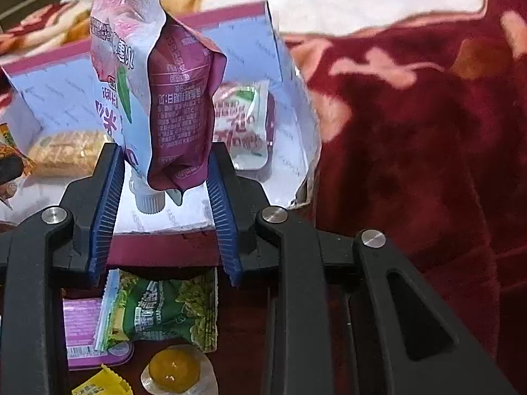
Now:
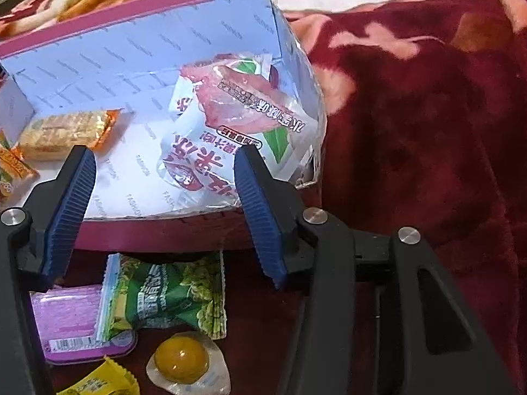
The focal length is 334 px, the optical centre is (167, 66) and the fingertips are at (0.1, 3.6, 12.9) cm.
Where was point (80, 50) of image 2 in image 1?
[88, 71]
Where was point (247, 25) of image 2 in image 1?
[250, 51]
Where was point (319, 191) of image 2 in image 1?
[312, 213]
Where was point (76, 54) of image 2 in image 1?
[84, 75]
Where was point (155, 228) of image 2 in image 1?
[157, 243]
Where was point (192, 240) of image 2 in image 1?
[192, 255]
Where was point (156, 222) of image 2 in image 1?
[159, 237]
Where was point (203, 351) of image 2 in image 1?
[195, 363]
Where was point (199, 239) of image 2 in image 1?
[199, 255]
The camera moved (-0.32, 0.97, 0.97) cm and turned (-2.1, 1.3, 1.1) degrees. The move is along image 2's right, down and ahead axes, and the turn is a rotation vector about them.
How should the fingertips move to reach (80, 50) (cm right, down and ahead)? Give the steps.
Same point in image 1: (88, 71)
Lens distortion: too large to triangulate
Estimated depth ≈ 30.1 cm
Right of the camera ≈ -8.0 cm
Down from the camera ≈ -1.5 cm
Offset = (right, down, depth) - fingertips = (-8.0, -1.5, 30.1) - (0.1, 3.6, 12.9) = (-8.1, -5.1, 17.2) cm
Between the fingers? no
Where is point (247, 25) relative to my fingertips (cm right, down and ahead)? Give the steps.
Same point in image 1: (250, 51)
Lens distortion: too large to triangulate
Estimated depth ≈ 25.9 cm
Right of the camera ≈ 6.4 cm
Down from the camera ≈ -3.3 cm
Offset = (right, down, depth) - fingertips = (6.4, -3.3, 25.9) - (0.1, 3.6, 12.9) = (6.3, -6.9, 13.0) cm
Between the fingers? no
